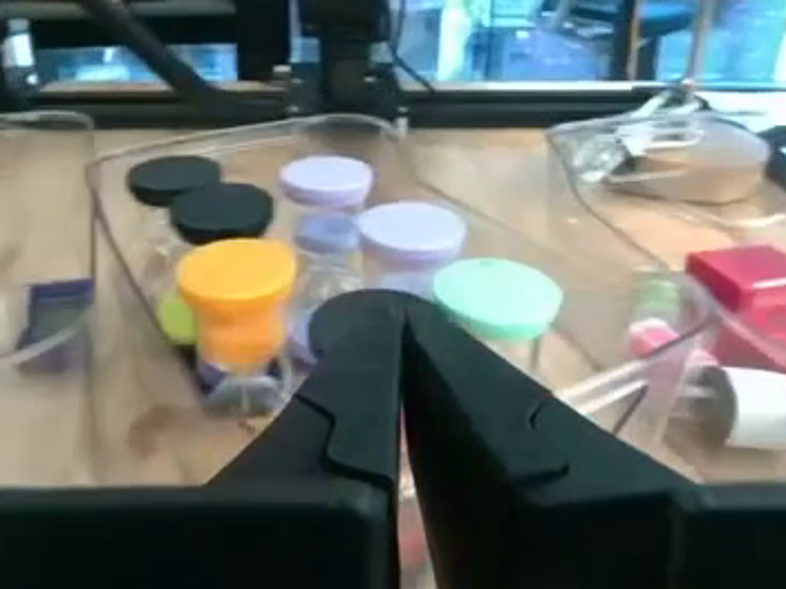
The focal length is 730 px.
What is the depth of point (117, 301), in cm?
43.1
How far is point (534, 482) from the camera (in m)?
0.06
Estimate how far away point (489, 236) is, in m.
0.51
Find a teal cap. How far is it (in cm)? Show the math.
Location: (498, 294)
Opposite edges: (437, 300), (563, 300)
Size in pixels = 563 - 437 = 126 px
Physical size ~ 4.4 cm
Depth = focal length * physical size / size in pixels = 730 * 4.4 / 126 = 25.5 cm
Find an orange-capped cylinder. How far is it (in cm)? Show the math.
Location: (240, 272)
Opposite edges: (237, 240), (237, 372)
Size in pixels = 372 - 240 = 132 px
Physical size ~ 4.9 cm
Depth = focal length * physical size / size in pixels = 730 * 4.9 / 132 = 27.1 cm
